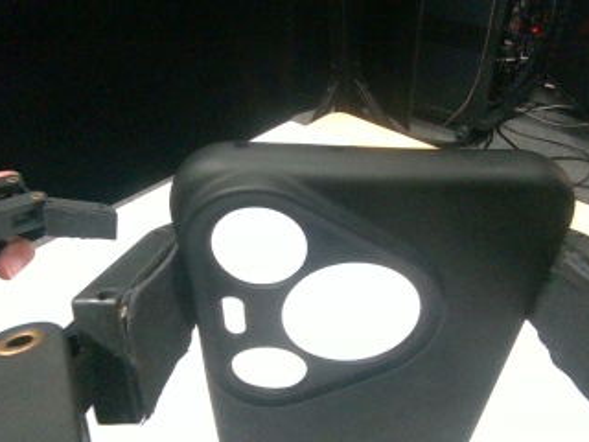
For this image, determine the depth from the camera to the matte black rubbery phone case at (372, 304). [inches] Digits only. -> 3
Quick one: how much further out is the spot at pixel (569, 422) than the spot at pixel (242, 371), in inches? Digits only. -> 6
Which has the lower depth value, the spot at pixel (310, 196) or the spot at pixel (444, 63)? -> spot at pixel (310, 196)
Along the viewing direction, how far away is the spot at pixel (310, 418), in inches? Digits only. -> 4
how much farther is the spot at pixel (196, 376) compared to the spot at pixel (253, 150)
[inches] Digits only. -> 9
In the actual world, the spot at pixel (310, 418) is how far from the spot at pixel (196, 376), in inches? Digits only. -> 9
